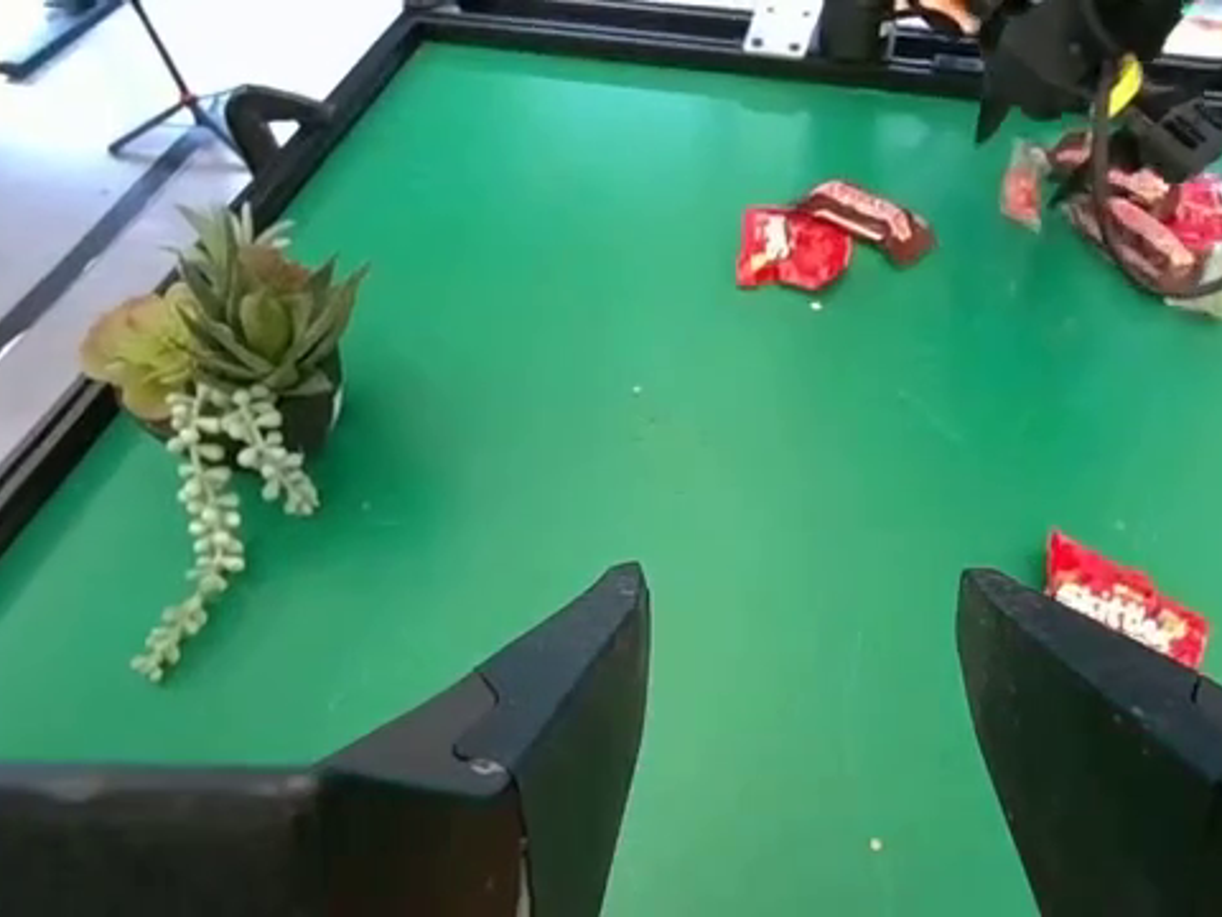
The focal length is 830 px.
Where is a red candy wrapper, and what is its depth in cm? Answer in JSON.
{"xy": [1098, 587], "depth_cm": 37.0}
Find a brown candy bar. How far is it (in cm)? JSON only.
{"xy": [838, 202], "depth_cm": 52.8}
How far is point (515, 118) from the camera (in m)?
0.616
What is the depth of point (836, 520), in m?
0.411
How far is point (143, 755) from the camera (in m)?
0.345
